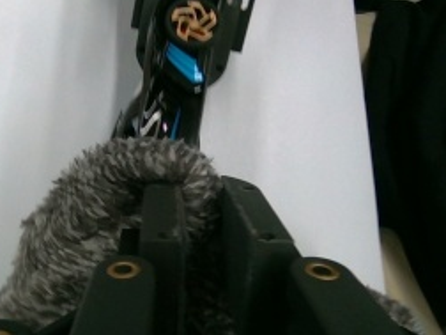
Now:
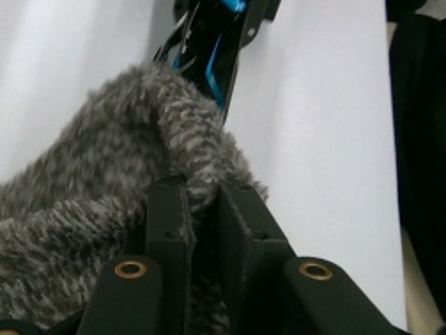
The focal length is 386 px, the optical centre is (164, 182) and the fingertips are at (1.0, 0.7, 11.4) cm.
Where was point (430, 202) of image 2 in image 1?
[417, 209]
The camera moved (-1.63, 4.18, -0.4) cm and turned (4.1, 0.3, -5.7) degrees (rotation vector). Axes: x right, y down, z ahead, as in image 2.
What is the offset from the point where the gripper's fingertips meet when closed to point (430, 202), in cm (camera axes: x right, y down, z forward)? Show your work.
Same point in image 1: (417, 209)
Lens distortion: small
With the camera's turn undone = (417, 209) rotated by (-4.1, -0.3, 5.7) degrees = (411, 262)
Disparity in y = 262 - 202 = 60 px
Pixels from centre = 262 - 182 = 80 px
Depth = (focal length · move down - pixels from centre · move ahead) / disparity = (386 · 4.18 - 80 · (-0.4)) / 60 = (1613.48 - (-32)) / 60 = 1645.48 / 60 = 27.4 cm
Right of the camera ≈ 19.2 cm
Down from the camera ≈ 1.4 cm
Offset = (right, down, depth) - fingertips = (19.2, 1.4, 27.4) - (1.0, 0.7, 11.4) = (18.2, 0.7, 16.0) cm
Would closing now pinch that exact spot? no
